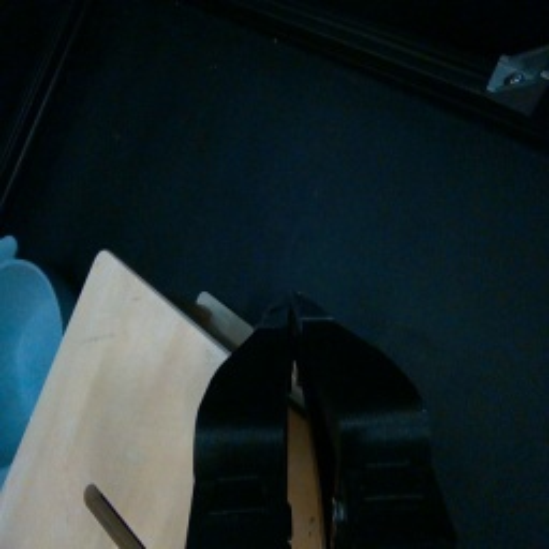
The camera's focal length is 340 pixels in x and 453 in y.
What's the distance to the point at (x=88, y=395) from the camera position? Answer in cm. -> Around 14.9 centimeters.
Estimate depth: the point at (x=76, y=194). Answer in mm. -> Around 317 millimeters.
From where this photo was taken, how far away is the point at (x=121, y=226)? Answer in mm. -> Around 292 millimeters.
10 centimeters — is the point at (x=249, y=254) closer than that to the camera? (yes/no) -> No.
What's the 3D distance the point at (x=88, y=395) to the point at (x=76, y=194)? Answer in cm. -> Around 22.1 centimeters.
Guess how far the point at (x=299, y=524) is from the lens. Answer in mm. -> Around 114 millimeters.
